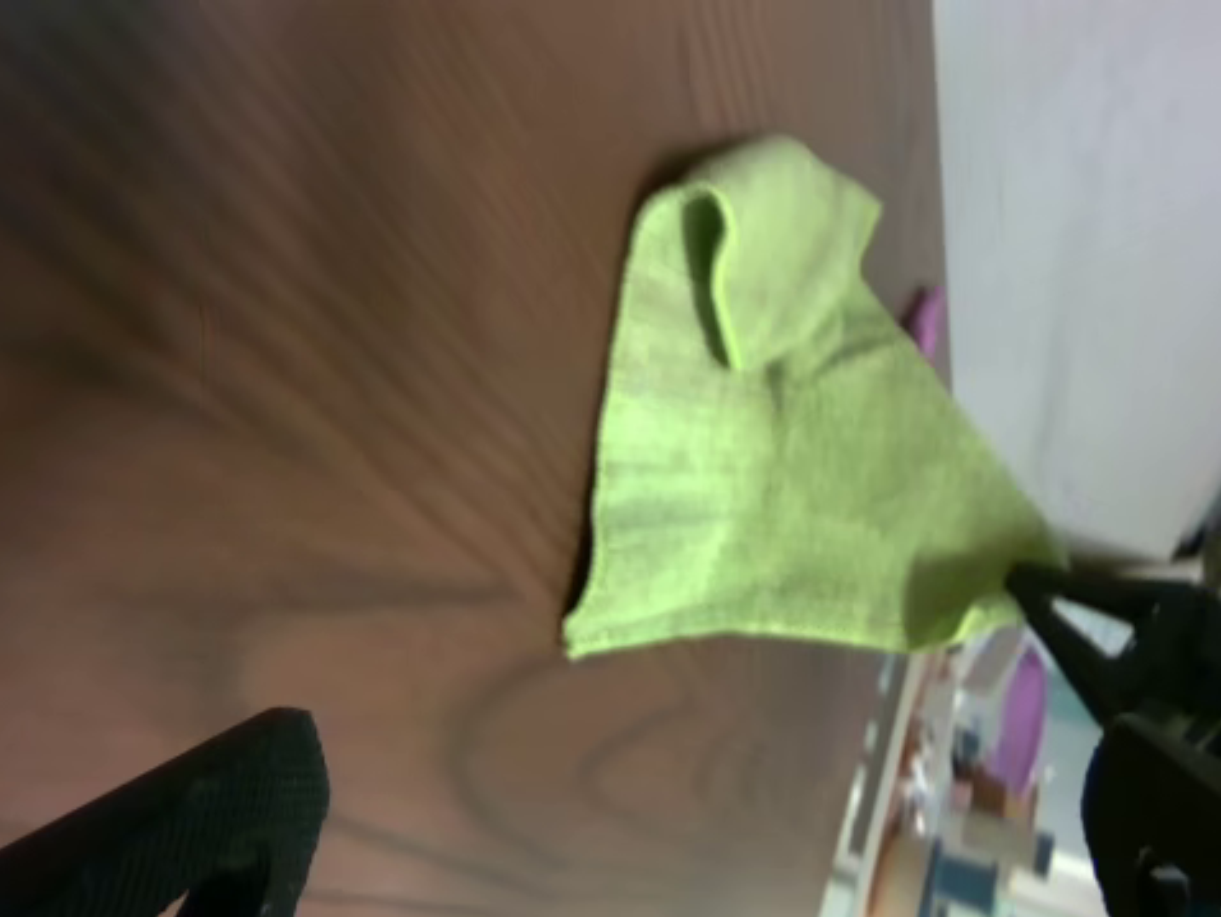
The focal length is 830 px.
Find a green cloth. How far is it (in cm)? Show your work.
Location: (811, 509)
Opposite edges: (803, 146), (811, 639)
Size in pixels = √((811 - 803)² + (639 - 146)²) = 493 px
Real size ≈ 22.5 cm
Distance from the camera = focal length × real size / size in pixels = 830 × 22.5 / 493 = 37.9 cm
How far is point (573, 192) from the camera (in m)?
0.241
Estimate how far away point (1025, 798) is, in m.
1.913
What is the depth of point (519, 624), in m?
0.259
